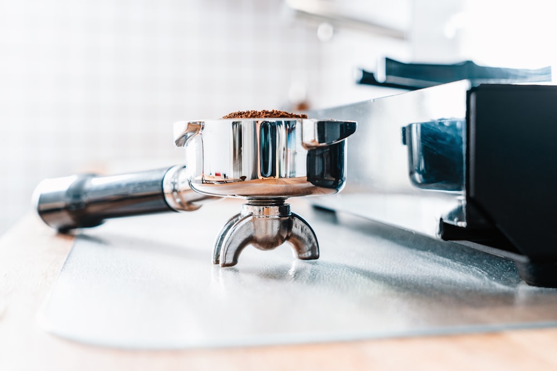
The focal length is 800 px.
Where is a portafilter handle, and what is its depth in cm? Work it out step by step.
Position in the image: (115, 197)
Endpoints: (34, 203), (216, 197)
Span in pixels = √((216 − 34)² + (203 − 197)²) = 182 px
Physical span ≈ 9.1 cm
Distance = focal length × physical span ÷ span in pixels = 800 × 9.1 ÷ 182 = 40.0 cm
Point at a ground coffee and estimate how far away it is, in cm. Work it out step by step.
Position in the image: (263, 114)
Endpoints: (223, 116), (307, 115)
Span in pixels = √((307 − 223)² + (116 − 115)²) = 84 px
Physical span ≈ 3.3 cm
Distance = focal length × physical span ÷ span in pixels = 800 × 3.3 ÷ 84 = 31.4 cm
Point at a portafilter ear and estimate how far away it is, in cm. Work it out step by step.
Position in the image: (325, 132)
Endpoints: (302, 135), (355, 128)
Span in pixels = √((355 − 302)² + (135 − 128)²) = 53 px
Physical span ≈ 2.1 cm
Distance = focal length × physical span ÷ span in pixels = 800 × 2.1 ÷ 53 = 31.7 cm
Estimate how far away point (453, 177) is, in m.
0.291
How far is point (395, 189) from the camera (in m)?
0.340
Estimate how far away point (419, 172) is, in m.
0.317
